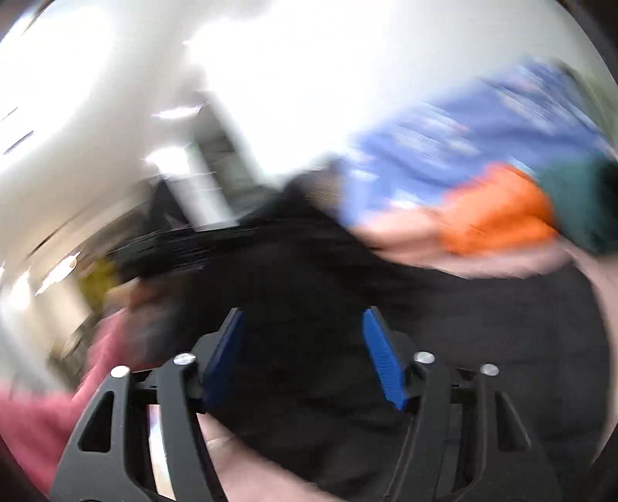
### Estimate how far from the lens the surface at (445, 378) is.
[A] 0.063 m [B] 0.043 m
A

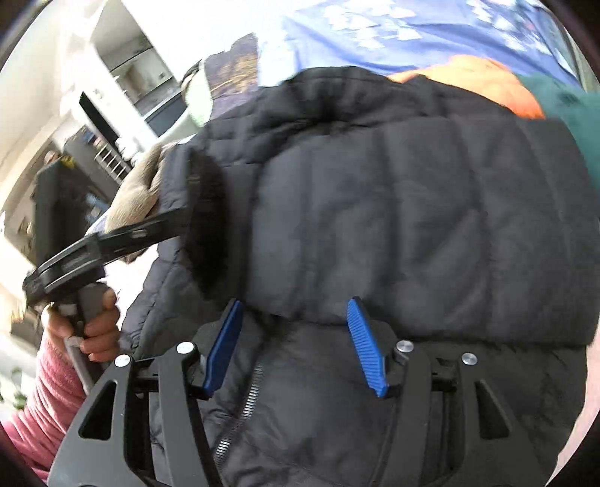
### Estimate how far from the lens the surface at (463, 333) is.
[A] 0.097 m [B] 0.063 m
A

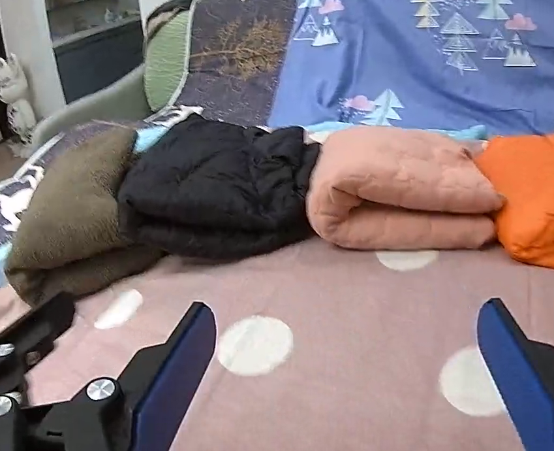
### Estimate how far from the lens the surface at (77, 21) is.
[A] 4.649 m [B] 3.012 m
B

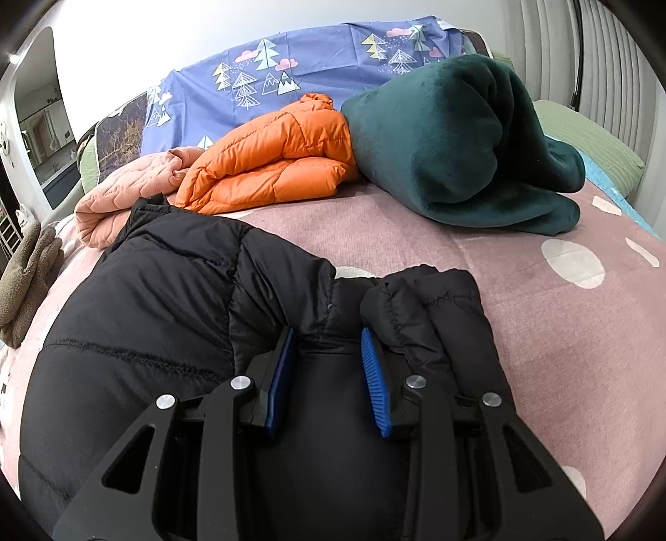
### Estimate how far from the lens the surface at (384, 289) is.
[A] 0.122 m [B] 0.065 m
A

